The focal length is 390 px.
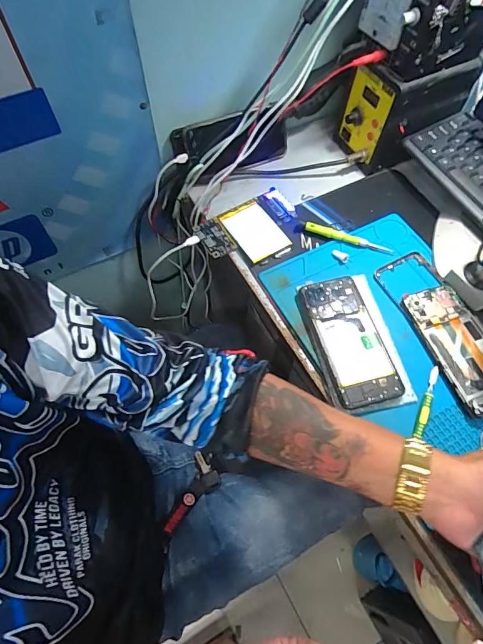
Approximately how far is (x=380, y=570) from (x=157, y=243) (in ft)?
2.385

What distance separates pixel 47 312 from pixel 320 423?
0.791 feet

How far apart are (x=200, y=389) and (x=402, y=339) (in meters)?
0.262

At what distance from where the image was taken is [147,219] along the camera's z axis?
623 millimetres

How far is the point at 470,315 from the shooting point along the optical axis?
1.557ft

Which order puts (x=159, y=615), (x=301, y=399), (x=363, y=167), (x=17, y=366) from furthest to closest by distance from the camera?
(x=363, y=167)
(x=159, y=615)
(x=301, y=399)
(x=17, y=366)

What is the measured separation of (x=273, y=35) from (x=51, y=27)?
0.928 ft

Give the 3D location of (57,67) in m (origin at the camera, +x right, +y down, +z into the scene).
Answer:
(-0.199, -0.275, 0.422)

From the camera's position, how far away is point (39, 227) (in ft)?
1.813

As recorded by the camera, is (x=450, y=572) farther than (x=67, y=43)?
No

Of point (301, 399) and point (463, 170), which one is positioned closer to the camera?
point (301, 399)

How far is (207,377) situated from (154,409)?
5.4cm

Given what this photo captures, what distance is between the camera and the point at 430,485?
31.8 centimetres

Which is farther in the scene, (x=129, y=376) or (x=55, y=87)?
(x=55, y=87)

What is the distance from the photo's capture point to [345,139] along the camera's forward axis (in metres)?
0.616

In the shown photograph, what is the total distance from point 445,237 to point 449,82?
0.679 feet

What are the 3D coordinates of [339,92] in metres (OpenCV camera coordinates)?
(0.153, -0.358, 0.609)

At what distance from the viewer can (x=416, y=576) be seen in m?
0.611

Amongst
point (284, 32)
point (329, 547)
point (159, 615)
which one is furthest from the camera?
point (329, 547)

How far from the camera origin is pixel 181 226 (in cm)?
62.2

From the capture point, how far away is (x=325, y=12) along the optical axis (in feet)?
1.395

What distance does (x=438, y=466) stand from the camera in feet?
1.065

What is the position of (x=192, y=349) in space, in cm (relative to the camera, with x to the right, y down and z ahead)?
(-4.7, 2.6, 37.0)
